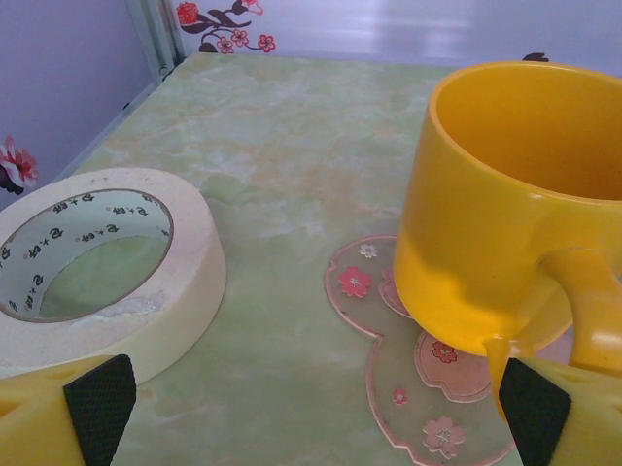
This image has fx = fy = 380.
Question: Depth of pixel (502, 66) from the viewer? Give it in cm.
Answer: Around 14.3 centimetres.

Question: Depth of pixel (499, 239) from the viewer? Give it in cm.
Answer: Around 11.0 centimetres.

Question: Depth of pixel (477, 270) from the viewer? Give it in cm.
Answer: Around 12.2 centimetres.

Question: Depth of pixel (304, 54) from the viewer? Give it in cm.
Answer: Around 43.1 centimetres.

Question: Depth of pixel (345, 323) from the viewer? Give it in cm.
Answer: Around 18.4 centimetres.

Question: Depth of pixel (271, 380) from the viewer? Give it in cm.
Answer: Around 16.7 centimetres.

